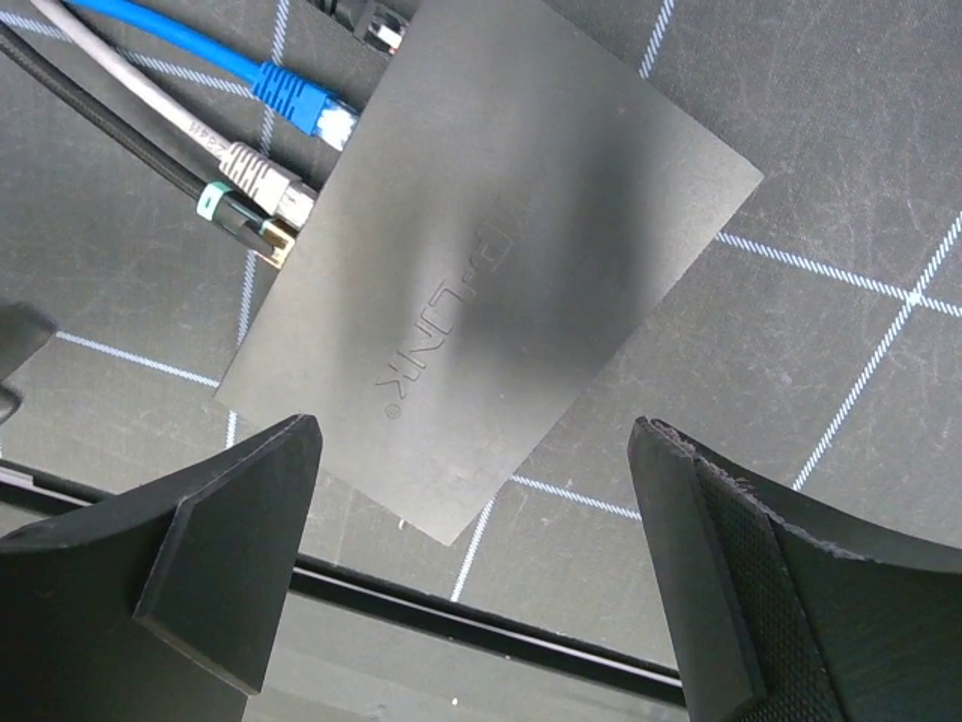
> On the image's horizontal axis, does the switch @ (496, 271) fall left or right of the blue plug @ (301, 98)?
right
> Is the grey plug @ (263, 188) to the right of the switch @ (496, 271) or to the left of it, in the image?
left
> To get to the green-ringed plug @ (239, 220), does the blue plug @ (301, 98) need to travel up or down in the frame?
down
